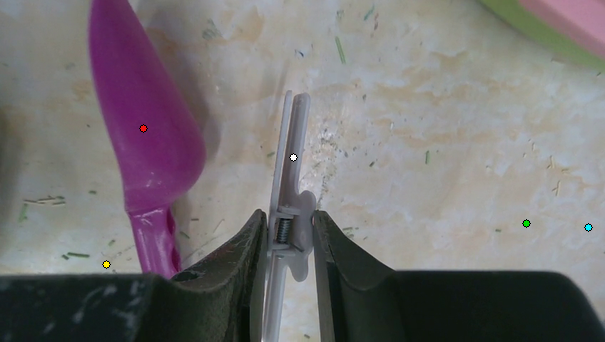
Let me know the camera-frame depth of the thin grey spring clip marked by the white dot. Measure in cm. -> 16.1
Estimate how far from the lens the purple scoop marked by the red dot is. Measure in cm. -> 15.0
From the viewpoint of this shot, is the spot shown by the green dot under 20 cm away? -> No
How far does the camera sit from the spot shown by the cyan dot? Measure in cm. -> 28.5
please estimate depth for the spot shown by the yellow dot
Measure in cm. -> 22.9
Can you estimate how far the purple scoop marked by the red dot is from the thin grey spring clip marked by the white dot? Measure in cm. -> 7.5
